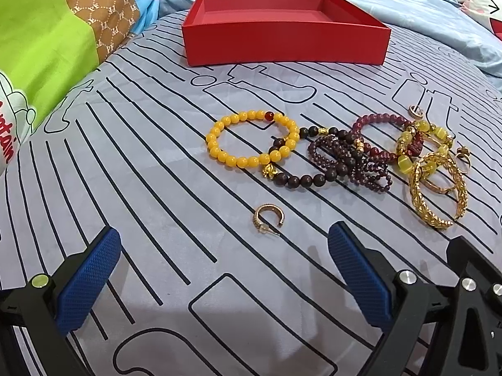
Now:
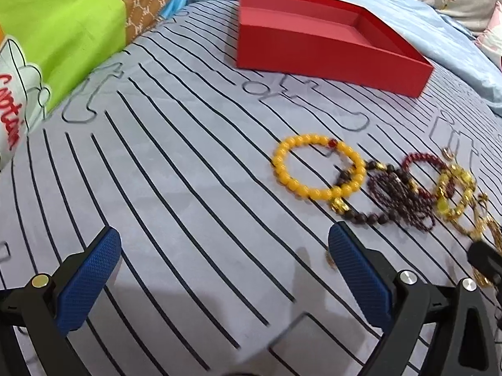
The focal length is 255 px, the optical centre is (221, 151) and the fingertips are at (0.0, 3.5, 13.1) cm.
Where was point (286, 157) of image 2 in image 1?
[221, 134]
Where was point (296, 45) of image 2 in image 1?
[237, 35]
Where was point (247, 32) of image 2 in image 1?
[191, 31]
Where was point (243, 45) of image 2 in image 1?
[189, 44]
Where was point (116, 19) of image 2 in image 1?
[85, 42]
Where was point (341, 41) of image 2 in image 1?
[287, 21]
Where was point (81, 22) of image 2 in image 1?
[55, 49]
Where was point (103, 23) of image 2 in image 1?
[74, 47]
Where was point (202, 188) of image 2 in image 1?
[144, 169]
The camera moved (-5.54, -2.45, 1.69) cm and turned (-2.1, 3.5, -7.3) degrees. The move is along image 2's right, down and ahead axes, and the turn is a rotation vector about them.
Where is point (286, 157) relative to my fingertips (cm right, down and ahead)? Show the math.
In image 1: (221, 134)
Lens distortion: small
With the camera's turn undone = (221, 134) rotated by (2.1, -3.5, 7.3) degrees = (208, 124)
Shift in x = 208 - 286 = -78 px
Pixels from centre = 208 - 221 = -13 px
Depth = (focal length × move right - pixels from centre × move ahead) / shift = (255 × (-5.54) - (-13) × 1.69) / (-78) = (-1412.7 - (-21.97)) / (-78) = -1390.73 / (-78) = 17.8 cm
Right of the camera = (x - centre x) × depth / focal length = (286 - 221) × 17.8 / 255 = 4.5 cm
Down from the camera = (y - centre y) × depth / focal length = (157 - 151) × 17.8 / 255 = 0.4 cm
From the fingertips = (right, down, depth) - fingertips = (4.5, 0.4, 17.8) - (0.0, 3.5, 13.1) = (4.5, -3.1, 4.7) cm
Between the fingers? no
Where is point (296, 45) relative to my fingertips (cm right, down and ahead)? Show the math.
In image 1: (237, 35)
Lens distortion: too large to triangulate
Depth by eye ≈ 22.5 cm
Right of the camera ≈ 7.2 cm
Down from the camera ≈ -10.3 cm
From the fingertips = (right, down, depth) - fingertips = (7.2, -10.3, 22.5) - (0.0, 3.5, 13.1) = (7.2, -13.8, 9.4) cm
Between the fingers? no
